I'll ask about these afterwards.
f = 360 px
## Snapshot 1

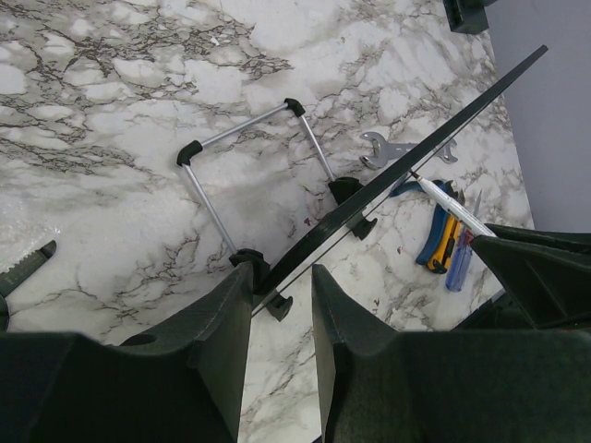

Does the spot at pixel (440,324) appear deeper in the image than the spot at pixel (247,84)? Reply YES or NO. YES
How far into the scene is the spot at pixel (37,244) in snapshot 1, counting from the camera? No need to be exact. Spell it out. twenty-four centimetres
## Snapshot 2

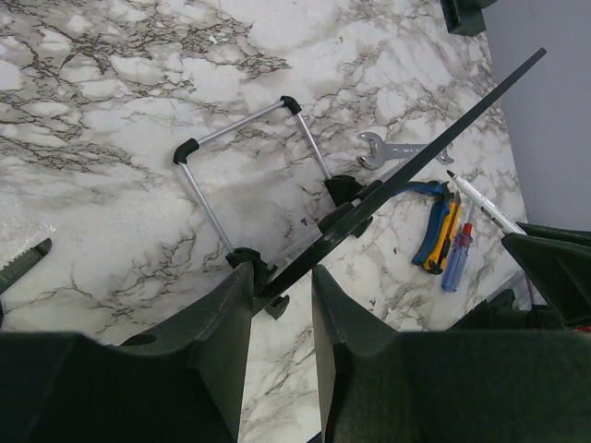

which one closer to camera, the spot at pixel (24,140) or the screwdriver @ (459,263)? the spot at pixel (24,140)
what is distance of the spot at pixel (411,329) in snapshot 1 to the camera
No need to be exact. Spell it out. forty-six centimetres
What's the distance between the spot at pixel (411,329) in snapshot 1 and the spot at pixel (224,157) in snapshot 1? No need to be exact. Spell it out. thirty-two centimetres
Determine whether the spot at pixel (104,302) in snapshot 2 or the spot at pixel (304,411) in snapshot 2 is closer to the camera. the spot at pixel (104,302) in snapshot 2
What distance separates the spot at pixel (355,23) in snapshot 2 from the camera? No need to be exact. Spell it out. forty-seven centimetres
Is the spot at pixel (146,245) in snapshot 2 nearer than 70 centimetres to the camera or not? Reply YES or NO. YES
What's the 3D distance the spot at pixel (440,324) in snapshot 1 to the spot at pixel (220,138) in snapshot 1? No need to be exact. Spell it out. thirty-eight centimetres
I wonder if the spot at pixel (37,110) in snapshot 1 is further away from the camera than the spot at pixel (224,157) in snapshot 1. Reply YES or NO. NO
